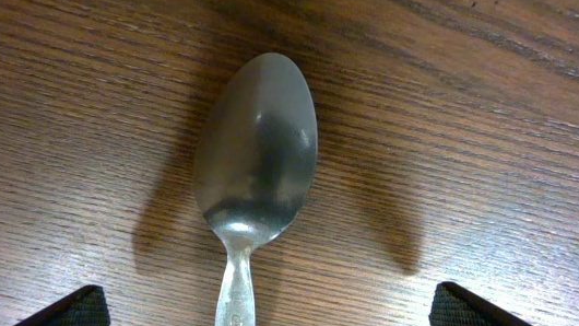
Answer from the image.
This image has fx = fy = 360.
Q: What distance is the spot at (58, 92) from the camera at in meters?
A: Approx. 0.086 m.
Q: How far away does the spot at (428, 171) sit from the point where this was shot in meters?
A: Approx. 0.094 m.
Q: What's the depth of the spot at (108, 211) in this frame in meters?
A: Approx. 0.097 m.
